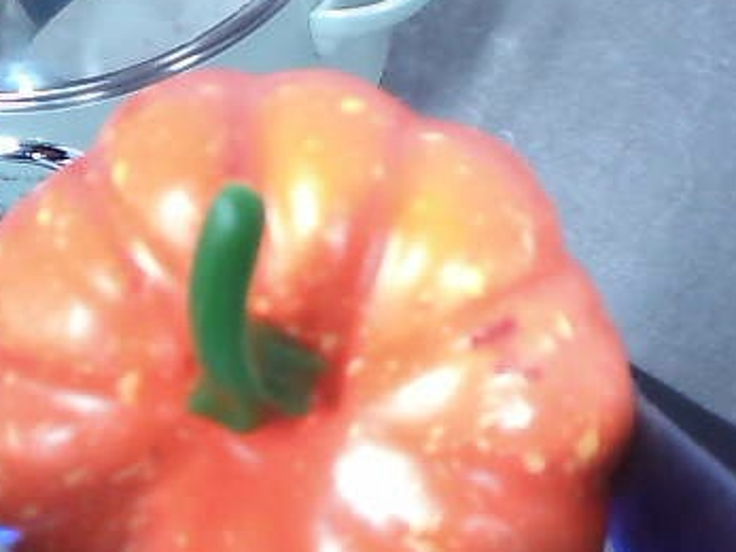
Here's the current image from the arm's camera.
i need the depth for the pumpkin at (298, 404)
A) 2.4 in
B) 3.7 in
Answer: B
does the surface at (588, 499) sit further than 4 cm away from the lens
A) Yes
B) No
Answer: A
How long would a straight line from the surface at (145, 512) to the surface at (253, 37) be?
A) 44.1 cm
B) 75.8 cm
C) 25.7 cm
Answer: C
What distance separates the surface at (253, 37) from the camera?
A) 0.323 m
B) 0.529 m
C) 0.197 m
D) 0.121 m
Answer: A
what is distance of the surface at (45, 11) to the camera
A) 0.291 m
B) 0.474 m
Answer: B
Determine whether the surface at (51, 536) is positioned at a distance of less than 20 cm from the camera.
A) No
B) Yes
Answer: B
